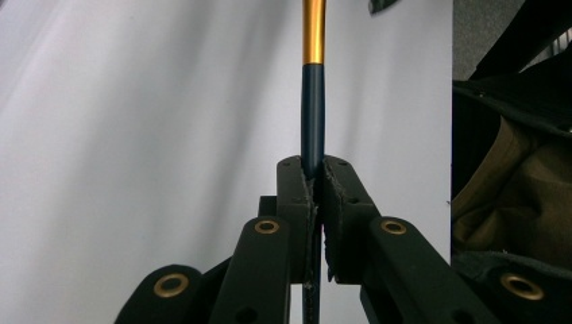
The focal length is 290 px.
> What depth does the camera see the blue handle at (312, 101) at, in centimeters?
9.4 centimeters
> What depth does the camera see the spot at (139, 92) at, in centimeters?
18.6 centimeters
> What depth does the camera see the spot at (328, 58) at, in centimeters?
20.7 centimeters
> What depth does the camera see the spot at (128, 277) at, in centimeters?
15.6 centimeters
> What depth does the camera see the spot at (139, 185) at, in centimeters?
17.0 centimeters
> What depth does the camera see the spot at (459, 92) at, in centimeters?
36.6 centimeters
